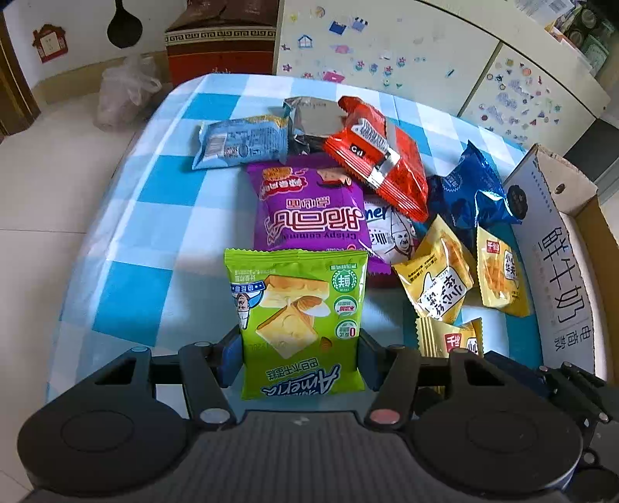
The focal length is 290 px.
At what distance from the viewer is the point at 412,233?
204mm

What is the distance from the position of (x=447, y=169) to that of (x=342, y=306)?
0.757 ft

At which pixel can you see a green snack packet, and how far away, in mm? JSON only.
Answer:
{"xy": [298, 310], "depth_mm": 132}

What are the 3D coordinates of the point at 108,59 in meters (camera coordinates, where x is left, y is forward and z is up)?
(0.620, 0.588, 0.665)

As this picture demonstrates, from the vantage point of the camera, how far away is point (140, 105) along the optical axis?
533 mm

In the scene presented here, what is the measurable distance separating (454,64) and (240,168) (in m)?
0.30

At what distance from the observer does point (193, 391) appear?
0.07 metres

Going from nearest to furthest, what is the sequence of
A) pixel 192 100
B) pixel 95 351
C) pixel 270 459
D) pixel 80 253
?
pixel 270 459 < pixel 95 351 < pixel 80 253 < pixel 192 100

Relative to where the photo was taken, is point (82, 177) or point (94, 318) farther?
point (82, 177)

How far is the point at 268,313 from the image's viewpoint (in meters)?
0.13

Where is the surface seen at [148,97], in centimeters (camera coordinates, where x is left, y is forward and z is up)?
(36.3, 52.9, 40.1)

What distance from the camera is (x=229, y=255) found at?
0.14 m

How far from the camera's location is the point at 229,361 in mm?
114

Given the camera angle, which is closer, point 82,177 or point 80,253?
point 80,253

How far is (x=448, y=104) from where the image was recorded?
317 millimetres

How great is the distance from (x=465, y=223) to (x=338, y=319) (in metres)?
0.15

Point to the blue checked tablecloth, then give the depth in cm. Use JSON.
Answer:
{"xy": [155, 194], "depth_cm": 21.3}

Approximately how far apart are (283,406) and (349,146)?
174 mm

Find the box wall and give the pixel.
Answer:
(557,252)

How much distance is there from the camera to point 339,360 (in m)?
0.14
